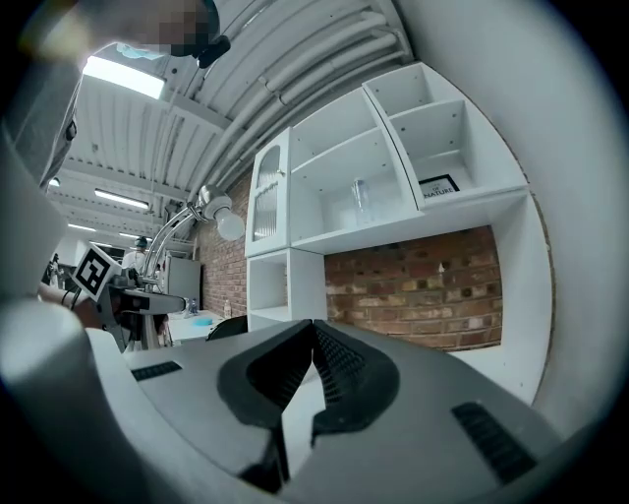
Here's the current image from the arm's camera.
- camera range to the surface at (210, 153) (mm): 1535
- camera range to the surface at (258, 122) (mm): 1043
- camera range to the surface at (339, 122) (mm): 587
